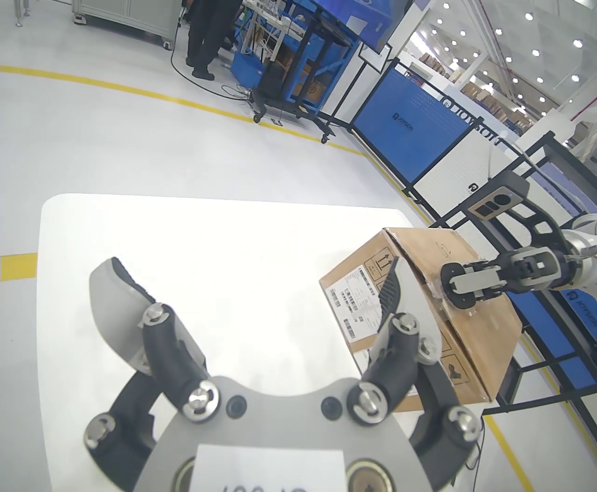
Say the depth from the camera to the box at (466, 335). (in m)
0.26 meters
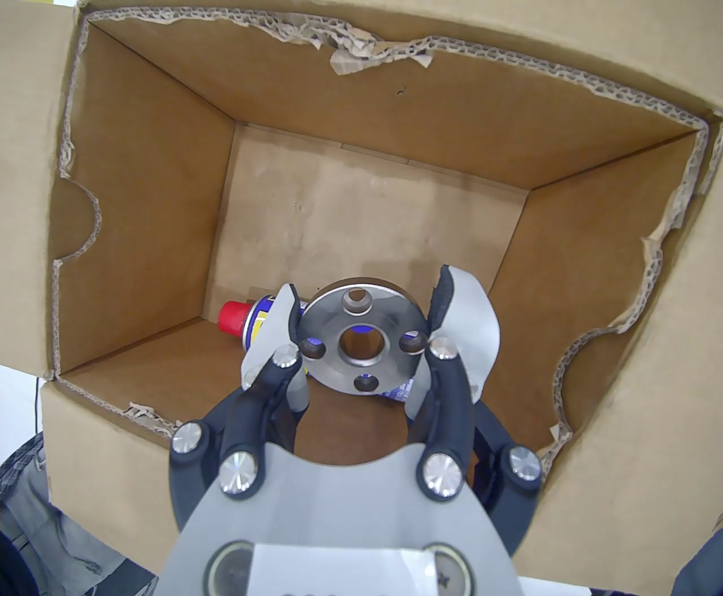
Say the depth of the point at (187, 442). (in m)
0.07 meters
